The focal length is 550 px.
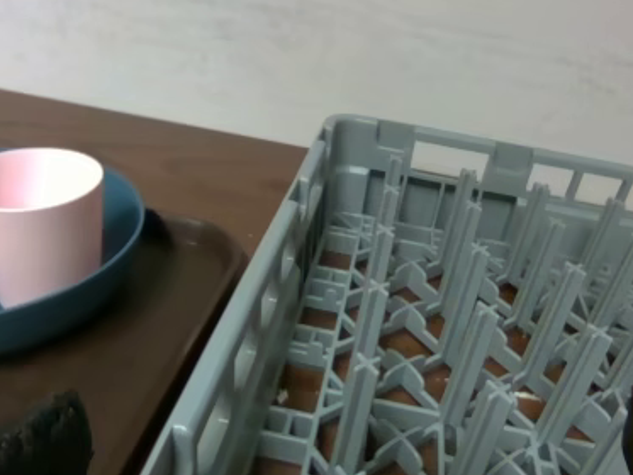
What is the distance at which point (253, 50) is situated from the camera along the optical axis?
575mm

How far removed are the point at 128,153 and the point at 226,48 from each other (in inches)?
5.90

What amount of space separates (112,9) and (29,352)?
40.7 cm

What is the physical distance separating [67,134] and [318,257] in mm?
329

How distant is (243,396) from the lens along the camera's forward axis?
23.0cm

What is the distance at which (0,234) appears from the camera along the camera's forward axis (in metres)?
0.287

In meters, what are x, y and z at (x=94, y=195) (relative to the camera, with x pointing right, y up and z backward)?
(-0.121, 0.023, -0.308)

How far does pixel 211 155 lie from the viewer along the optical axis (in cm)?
57.2

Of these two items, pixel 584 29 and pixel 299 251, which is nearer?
pixel 299 251

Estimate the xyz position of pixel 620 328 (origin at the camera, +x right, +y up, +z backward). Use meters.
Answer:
(0.208, -0.062, -0.364)

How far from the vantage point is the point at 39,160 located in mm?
334

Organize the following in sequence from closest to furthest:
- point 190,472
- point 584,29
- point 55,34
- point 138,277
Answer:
1. point 190,472
2. point 138,277
3. point 584,29
4. point 55,34

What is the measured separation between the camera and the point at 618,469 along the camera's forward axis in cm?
21.5

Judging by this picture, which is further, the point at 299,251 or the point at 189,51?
the point at 189,51

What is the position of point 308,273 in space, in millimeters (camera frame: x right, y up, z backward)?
(-5, -24, -371)

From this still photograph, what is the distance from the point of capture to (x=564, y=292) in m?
0.309

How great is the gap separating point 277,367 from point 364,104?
358 mm

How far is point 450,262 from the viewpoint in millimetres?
390

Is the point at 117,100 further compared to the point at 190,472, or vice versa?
the point at 117,100

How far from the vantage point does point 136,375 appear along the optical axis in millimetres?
314

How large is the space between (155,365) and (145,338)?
0.081 ft

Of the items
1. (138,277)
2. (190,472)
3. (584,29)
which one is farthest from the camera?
(584,29)

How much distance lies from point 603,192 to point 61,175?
517 mm
